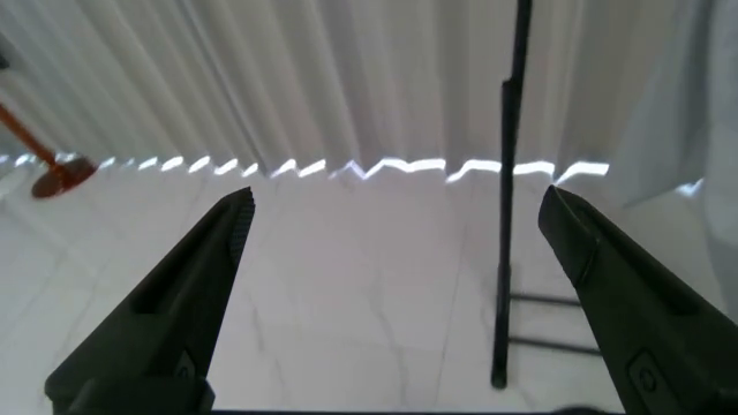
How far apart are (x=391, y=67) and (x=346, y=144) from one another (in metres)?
0.428

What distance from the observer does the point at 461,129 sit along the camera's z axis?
1.486 m

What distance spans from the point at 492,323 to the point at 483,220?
0.400 metres

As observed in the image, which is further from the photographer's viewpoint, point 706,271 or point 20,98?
point 20,98

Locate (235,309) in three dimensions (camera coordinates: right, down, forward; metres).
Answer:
(-0.464, 0.352, 1.311)

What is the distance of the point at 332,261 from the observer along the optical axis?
1382 mm

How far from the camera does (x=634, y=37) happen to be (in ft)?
3.574

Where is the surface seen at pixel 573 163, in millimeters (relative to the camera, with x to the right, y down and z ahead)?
(805, -183, 1442)

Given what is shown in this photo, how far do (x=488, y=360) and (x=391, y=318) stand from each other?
307 mm

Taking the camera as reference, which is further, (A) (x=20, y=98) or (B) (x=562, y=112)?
(A) (x=20, y=98)

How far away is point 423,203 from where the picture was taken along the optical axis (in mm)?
1477

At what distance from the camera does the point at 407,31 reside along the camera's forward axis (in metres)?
1.263

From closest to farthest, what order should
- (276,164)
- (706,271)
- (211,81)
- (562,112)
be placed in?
(706,271) → (562,112) → (211,81) → (276,164)

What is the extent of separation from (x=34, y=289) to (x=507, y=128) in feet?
6.775

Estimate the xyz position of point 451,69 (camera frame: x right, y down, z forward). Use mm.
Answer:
(299, -499, 1317)

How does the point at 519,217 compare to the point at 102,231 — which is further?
the point at 102,231

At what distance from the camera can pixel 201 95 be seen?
164.9 cm

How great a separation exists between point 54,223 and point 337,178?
1.596 meters

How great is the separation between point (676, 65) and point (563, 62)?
2.132ft

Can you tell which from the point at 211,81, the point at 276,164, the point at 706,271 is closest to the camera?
the point at 706,271

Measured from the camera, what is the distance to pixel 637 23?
1062mm

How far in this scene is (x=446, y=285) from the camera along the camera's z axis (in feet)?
3.984

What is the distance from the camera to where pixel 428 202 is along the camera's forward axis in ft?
4.841
